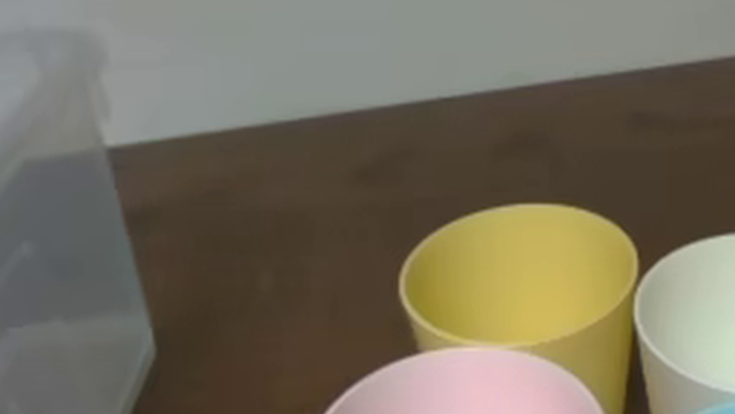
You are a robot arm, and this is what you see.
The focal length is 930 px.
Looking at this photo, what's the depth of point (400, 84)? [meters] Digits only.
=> 0.622
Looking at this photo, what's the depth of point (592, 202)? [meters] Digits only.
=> 0.480
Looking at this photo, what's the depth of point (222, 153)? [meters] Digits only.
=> 0.607
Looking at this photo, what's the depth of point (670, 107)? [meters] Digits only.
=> 0.562
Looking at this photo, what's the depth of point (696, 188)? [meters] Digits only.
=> 0.475
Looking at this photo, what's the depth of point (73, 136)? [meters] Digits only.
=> 0.369
